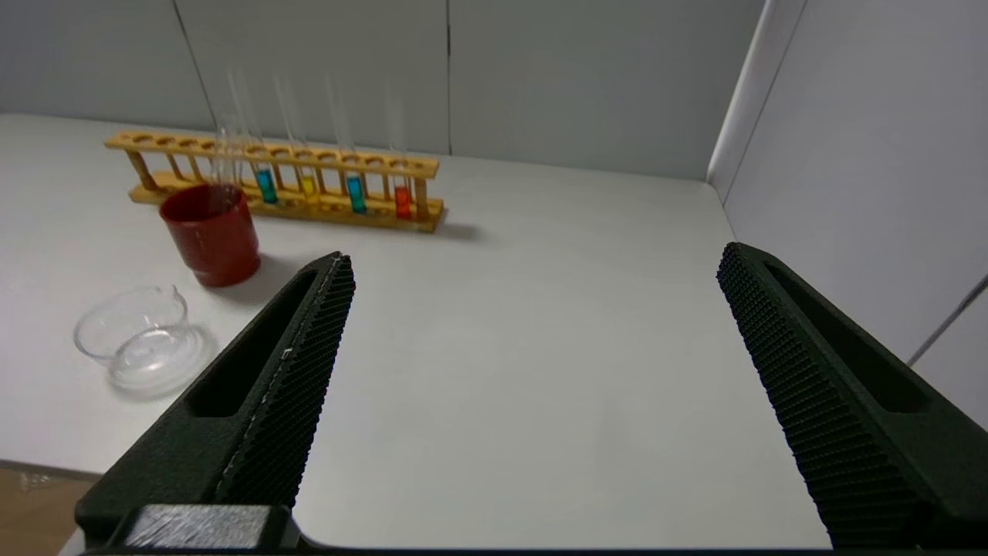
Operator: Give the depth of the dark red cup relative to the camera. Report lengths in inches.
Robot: 19.5
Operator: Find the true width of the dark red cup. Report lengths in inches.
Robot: 3.0
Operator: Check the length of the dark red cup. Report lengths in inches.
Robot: 4.4
